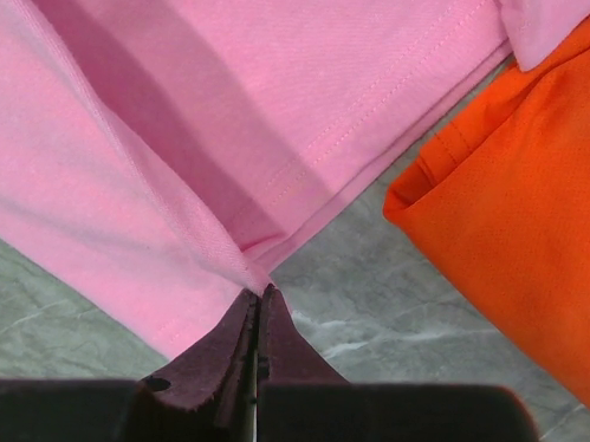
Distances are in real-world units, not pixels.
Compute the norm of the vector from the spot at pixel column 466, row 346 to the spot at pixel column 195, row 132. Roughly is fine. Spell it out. Sixteen centimetres.
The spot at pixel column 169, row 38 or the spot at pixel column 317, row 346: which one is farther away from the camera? The spot at pixel column 317, row 346.
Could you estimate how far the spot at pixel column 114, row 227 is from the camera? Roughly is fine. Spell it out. Eighteen centimetres.
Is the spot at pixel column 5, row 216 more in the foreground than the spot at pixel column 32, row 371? Yes.
